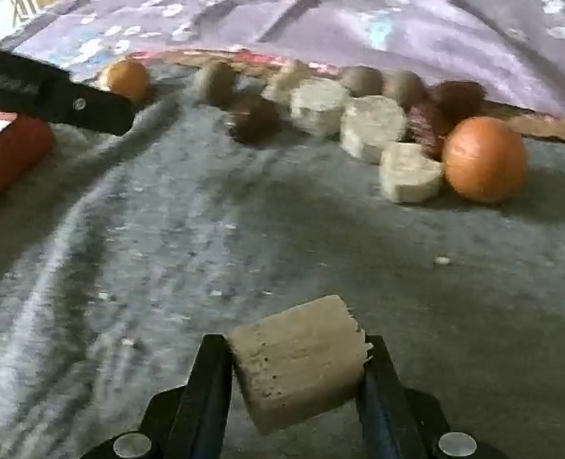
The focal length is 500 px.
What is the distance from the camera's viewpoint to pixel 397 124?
0.716 feet

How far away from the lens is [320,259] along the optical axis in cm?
19.3

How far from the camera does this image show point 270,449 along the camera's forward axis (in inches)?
5.67

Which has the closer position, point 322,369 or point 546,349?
point 322,369

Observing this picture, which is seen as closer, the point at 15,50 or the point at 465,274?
the point at 465,274

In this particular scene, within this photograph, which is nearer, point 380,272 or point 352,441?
point 352,441

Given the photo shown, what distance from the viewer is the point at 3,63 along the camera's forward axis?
0.392 feet

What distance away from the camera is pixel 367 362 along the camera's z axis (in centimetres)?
10.4

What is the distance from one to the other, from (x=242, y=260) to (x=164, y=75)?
0.583 feet

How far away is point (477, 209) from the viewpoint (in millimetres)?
193

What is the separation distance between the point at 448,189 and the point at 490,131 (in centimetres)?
3.5

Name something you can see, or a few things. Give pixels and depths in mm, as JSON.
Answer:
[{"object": "similar pale chunk", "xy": [300, 375], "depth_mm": 102}]

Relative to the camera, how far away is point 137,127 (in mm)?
277

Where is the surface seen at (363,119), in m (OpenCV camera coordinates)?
(0.037, -0.051, 0.222)

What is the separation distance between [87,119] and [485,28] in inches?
9.11

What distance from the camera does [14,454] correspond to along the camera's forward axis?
0.499 feet

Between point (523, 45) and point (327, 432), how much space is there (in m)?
0.274

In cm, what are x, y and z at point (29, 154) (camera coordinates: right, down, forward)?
(-15.8, -4.7, 27.8)
